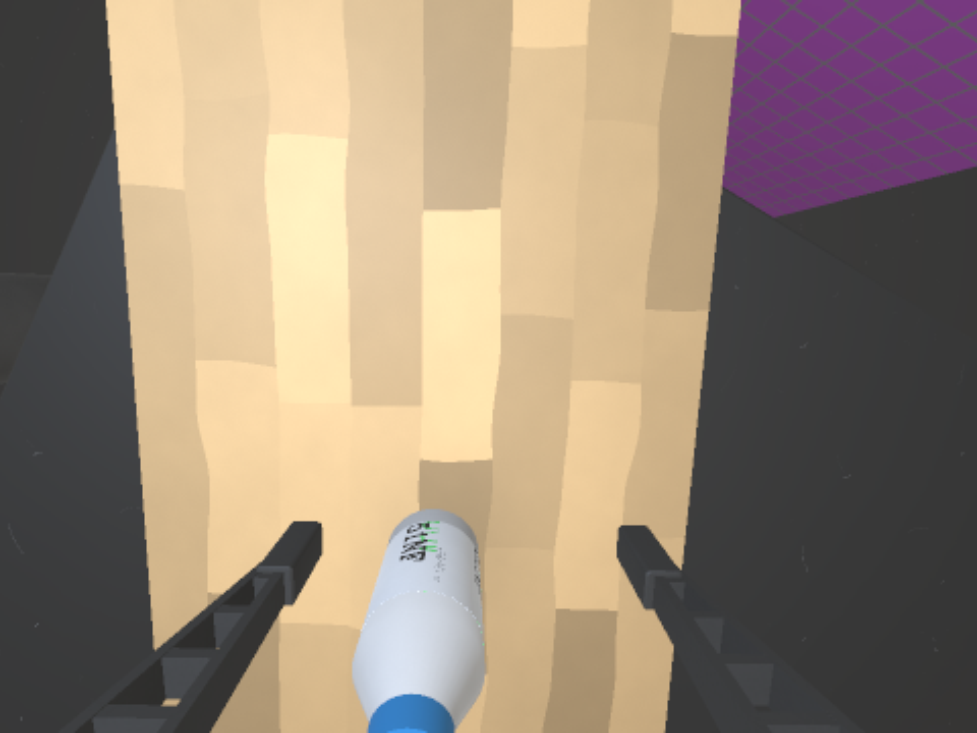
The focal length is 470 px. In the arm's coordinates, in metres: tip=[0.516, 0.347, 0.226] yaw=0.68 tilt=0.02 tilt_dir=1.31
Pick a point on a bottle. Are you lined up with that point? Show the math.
Bottle: at (422, 630)
Going straight down, the gripper lands at: (466, 413)
Gap right in the image ≈ -0.016 m
Gap up in the image ≈ -0.060 m
Image right, in the arm's axes = (cos(yaw), sin(yaw)) = (cos(0.68), sin(0.68)) = (0.778, 0.629)
Image up, in the arm's axes = (-sin(yaw), cos(yaw)) = (-0.629, 0.778)
Move = gap right * image right + gap up * image up = -0.016 * (0.778, 0.629) + (-0.060) * (-0.629, 0.778) = (0.025, -0.057) m
New position = tip + move = (0.516, 0.347) + (0.025, -0.057) = (0.541, 0.290) m
Distance to move = sqrt(0.025^2 + (-0.057)^2) = 0.062 m
Lined up (within 0.02 m)? 0.062 >= 0.02, so no
